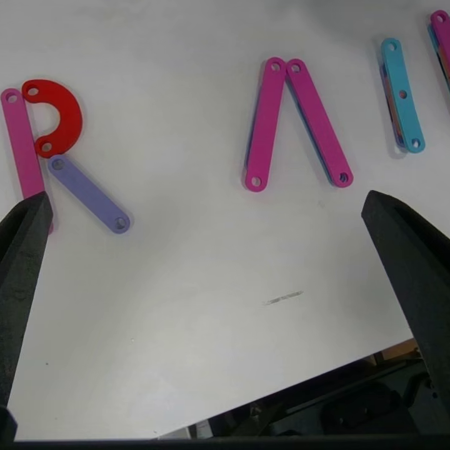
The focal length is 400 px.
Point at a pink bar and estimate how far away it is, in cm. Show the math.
Pixel: (341, 177)
Edges: (291, 59), (345, 186)
Span in pixels = sqrt((345 - 291)**2 + (186 - 59)**2) = 138 px
True span ~ 13.2 cm
Depth = focal length * true span / span in pixels = 400 * 13.2 / 138 = 38.3 cm
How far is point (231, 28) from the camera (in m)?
0.39
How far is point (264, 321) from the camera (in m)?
0.35
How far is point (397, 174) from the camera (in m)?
0.40
